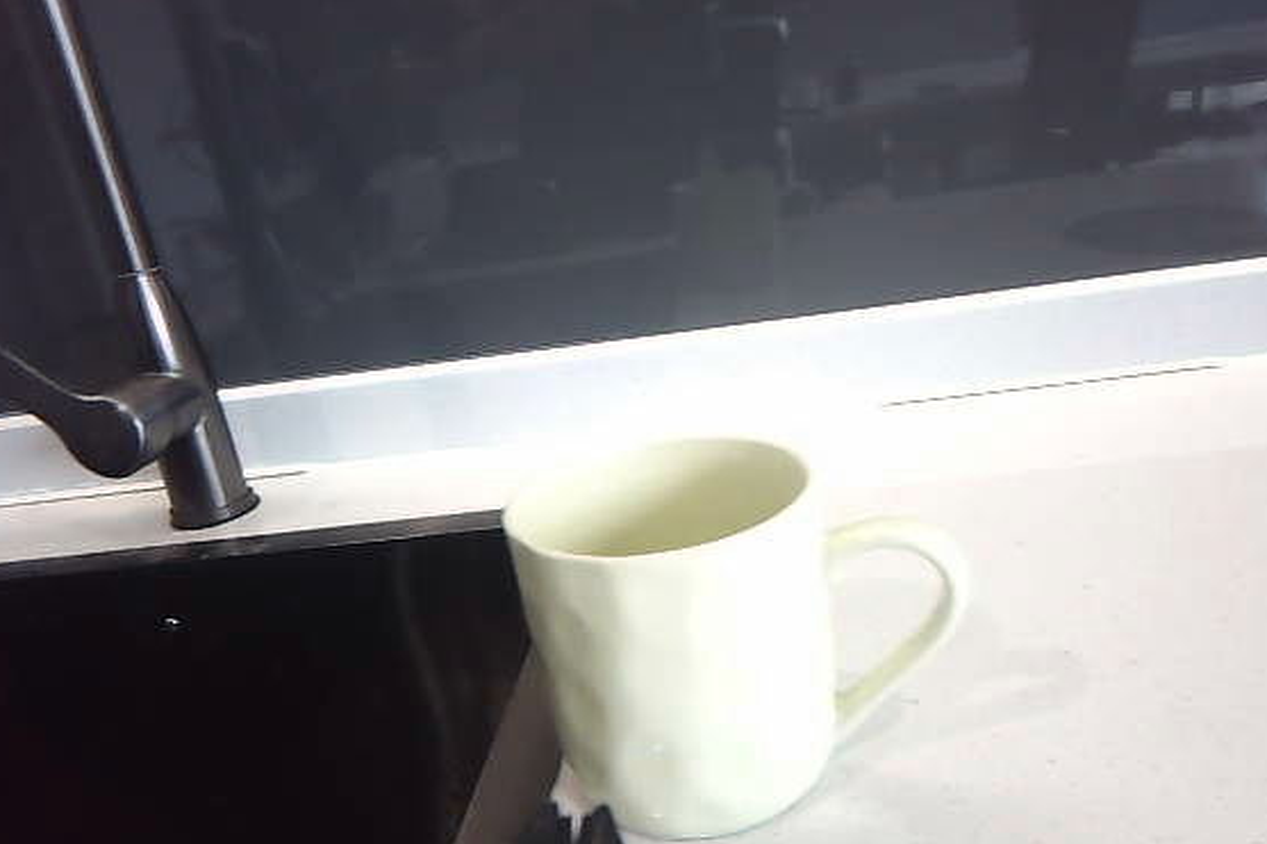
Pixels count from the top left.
Question: Width of the mug please. Report lengths in centimeters. Round it. Return JSON.
Answer: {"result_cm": 12}

